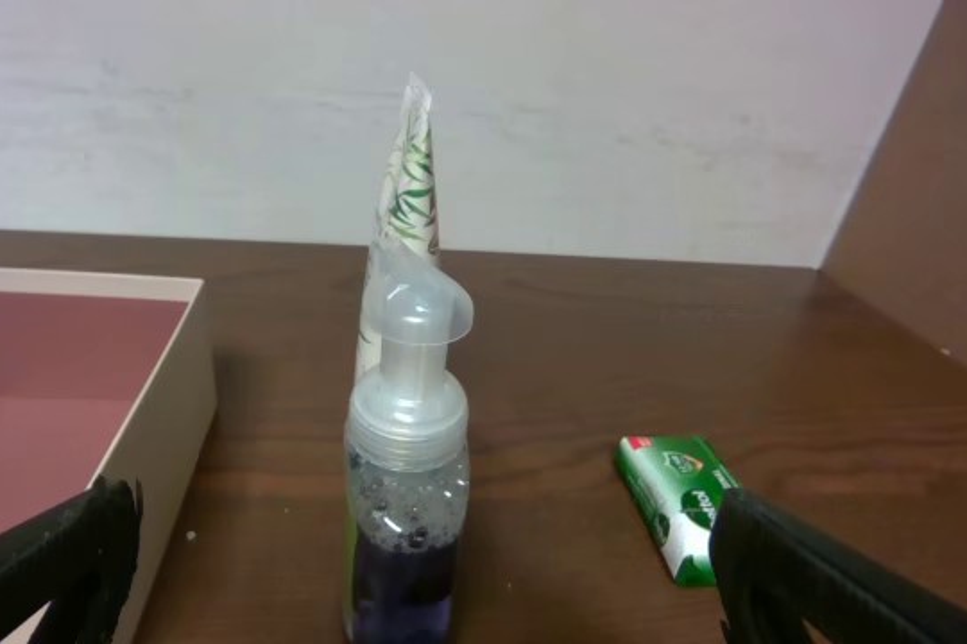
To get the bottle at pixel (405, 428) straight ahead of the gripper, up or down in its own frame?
down

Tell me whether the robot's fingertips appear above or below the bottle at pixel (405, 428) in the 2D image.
below

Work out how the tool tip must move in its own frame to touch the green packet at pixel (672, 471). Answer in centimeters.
right: 13.7, down: 13.8, forward: 18.6

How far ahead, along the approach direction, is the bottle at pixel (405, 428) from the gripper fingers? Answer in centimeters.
8.1

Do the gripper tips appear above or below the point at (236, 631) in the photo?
above

